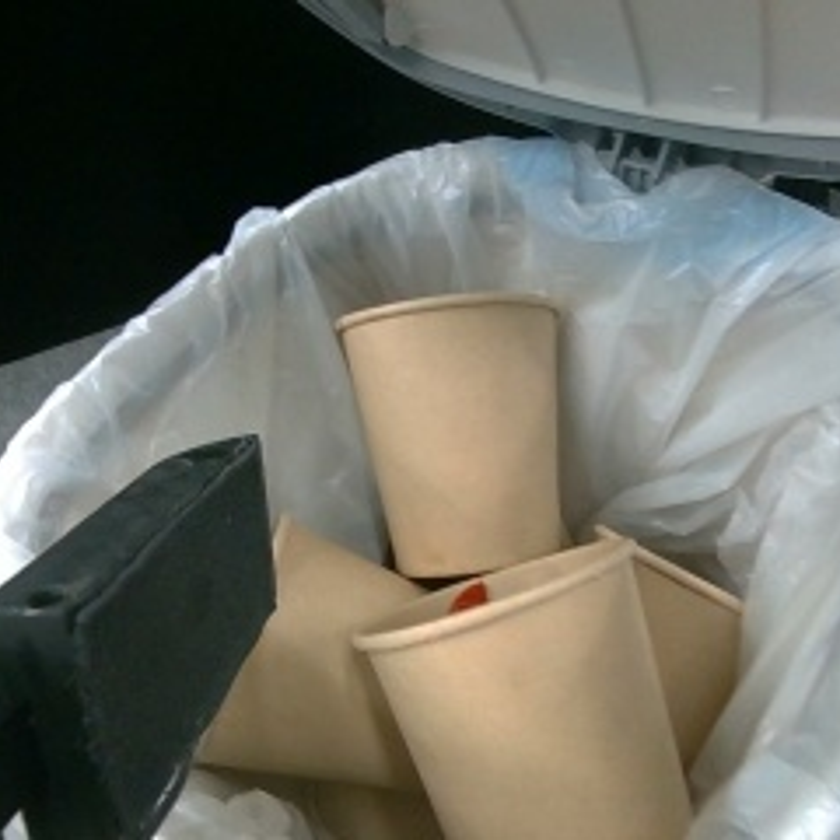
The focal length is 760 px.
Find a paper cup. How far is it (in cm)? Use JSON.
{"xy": [449, 358], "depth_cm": 22.4}
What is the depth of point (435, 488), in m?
0.230
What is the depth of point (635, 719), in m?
0.167
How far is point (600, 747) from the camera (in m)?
0.161
